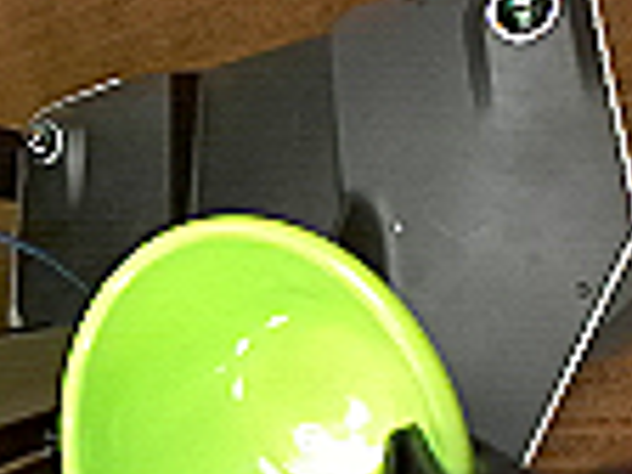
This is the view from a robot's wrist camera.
> For the log: distance between the bright green bowl at <234, 369> and point <160, 358>, in centimetres? Format: JSON
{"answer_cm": 2.4}
> Please report the distance between the lens and the bright green bowl at <234, 369>. Give it in centimetres. Format: JSON
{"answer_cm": 17.0}
> Point <160, 318> from point <273, 93>, distance, in centimetres? Format: JSON
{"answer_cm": 44.2}
